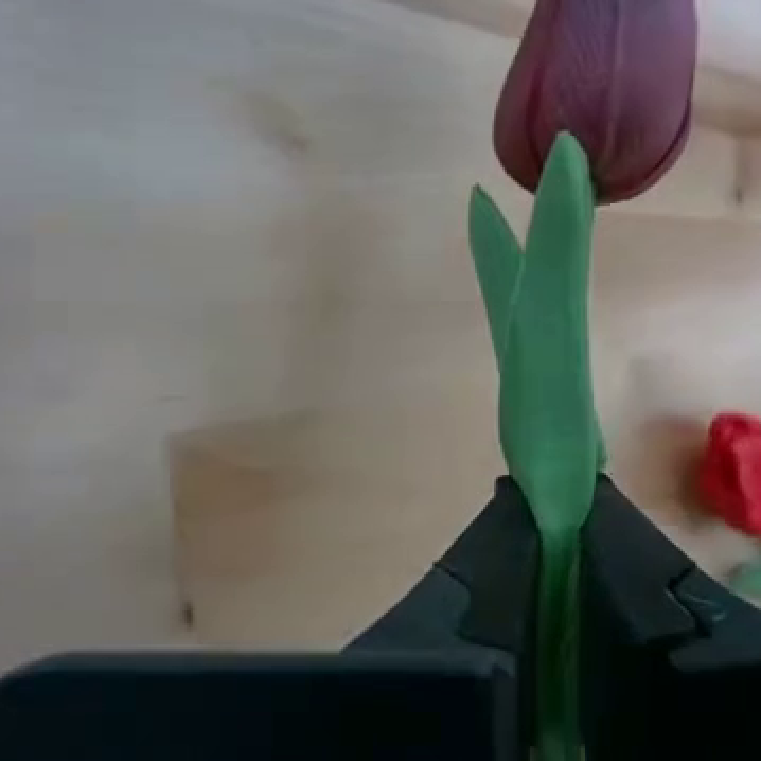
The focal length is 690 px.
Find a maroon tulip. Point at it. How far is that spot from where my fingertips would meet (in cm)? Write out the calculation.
Where the fingertips would meet: at (544, 508), depth ~ 11.0 cm
Maroon tulip: at (605, 64), depth ~ 10.7 cm
Ahead = object depth - fingertip depth = 10.7 - 11.0 = -0.3 cm
Right of the fingertips ~ 0.9 cm
Down from the fingertips ~ -7.0 cm
Straight-line distance = sqrt(ahead**2 + right**2 + down**2) = sqrt((-0.3)**2 + 0.9**2 + (-7.0)**2) = 7.1 cm
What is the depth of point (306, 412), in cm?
13.6
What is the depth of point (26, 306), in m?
0.105
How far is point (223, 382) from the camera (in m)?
0.125
